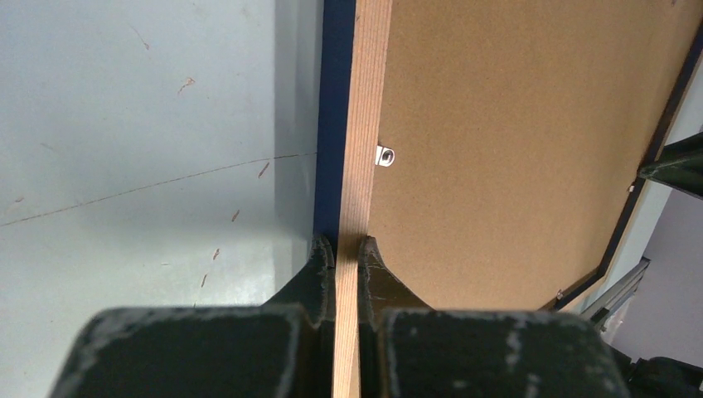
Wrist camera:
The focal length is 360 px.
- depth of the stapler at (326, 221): Stapler not visible
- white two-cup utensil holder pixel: Not in the image
- backing board pixel: (514, 149)
- viewer distance to the surface at (409, 201): 169 mm
